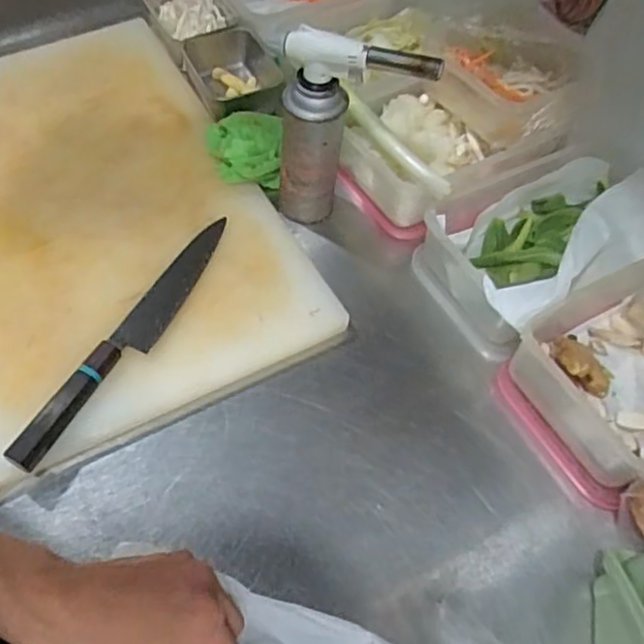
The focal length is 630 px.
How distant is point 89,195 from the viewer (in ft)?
2.29

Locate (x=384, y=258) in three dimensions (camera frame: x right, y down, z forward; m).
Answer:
(0.072, -0.075, 0.738)

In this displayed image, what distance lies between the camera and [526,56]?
2.464 ft

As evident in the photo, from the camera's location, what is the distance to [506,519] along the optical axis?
590mm

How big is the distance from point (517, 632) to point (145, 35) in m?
0.83

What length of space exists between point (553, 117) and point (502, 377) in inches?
11.50

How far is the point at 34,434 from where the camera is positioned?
55.4 cm

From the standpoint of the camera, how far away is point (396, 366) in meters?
0.67

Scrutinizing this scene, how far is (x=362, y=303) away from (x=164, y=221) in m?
0.24

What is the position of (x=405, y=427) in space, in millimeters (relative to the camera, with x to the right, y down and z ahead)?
(80, 103, 632)

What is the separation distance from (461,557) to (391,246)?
342 millimetres

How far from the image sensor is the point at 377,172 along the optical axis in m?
0.71

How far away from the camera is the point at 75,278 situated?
0.64 metres

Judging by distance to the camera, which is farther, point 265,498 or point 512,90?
point 512,90

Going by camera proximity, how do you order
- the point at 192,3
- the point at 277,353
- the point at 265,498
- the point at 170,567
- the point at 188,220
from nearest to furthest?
1. the point at 170,567
2. the point at 265,498
3. the point at 277,353
4. the point at 188,220
5. the point at 192,3

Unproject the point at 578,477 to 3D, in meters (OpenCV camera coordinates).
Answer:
(0.235, 0.143, 0.611)

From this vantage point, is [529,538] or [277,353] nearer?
[529,538]

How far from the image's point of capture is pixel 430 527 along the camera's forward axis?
573 mm

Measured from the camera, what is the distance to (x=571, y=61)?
0.73 metres

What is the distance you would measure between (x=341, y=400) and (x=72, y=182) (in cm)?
40.0

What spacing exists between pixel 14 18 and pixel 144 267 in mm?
1043

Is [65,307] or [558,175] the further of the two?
[558,175]

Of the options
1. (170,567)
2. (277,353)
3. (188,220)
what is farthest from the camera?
(188,220)
